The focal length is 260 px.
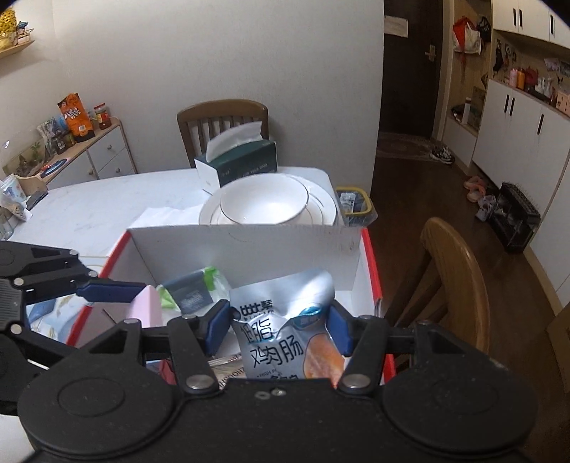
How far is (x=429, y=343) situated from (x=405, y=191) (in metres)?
2.008

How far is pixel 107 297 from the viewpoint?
0.166 meters

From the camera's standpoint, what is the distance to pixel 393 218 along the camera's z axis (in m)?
1.585

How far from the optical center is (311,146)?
1.195 meters

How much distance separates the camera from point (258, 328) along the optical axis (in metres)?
0.132

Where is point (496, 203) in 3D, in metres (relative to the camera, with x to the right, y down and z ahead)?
(1.573, -0.288, 1.437)

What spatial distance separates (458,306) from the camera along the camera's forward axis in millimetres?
305

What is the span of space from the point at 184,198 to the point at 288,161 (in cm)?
83.7

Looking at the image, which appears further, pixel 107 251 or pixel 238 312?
pixel 107 251

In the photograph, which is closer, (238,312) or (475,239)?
(238,312)

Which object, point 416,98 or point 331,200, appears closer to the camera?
point 331,200

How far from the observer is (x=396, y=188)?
183.2 centimetres

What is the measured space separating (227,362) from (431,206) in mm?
1862

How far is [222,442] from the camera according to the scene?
37mm

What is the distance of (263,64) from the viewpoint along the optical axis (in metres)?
0.936

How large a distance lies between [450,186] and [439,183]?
111 millimetres

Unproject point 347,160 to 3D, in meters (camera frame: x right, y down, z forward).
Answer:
(0.334, -0.408, 1.233)

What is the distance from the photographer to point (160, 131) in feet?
3.805

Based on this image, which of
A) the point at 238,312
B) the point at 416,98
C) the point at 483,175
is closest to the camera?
the point at 238,312

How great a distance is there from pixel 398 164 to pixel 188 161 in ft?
5.811

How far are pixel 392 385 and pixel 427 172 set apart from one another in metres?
2.429

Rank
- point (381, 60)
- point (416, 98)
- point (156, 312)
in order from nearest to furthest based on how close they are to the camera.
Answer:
point (156, 312) < point (381, 60) < point (416, 98)

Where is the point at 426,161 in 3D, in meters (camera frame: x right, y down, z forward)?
(1.393, -0.775, 2.163)
